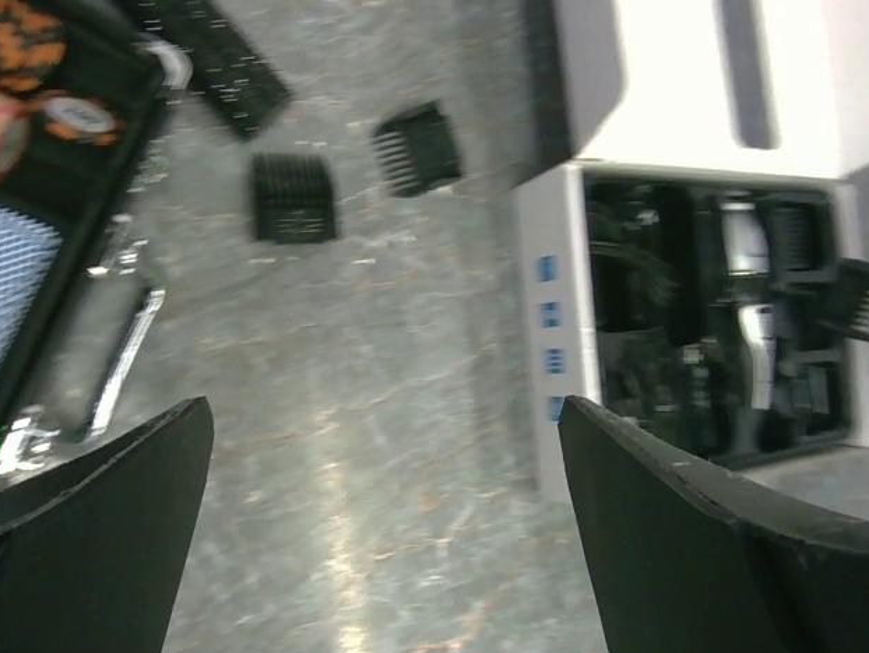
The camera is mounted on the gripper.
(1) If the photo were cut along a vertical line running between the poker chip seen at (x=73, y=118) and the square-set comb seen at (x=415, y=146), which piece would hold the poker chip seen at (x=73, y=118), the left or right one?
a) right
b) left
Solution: b)
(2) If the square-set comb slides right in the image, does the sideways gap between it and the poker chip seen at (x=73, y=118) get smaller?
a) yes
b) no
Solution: b)
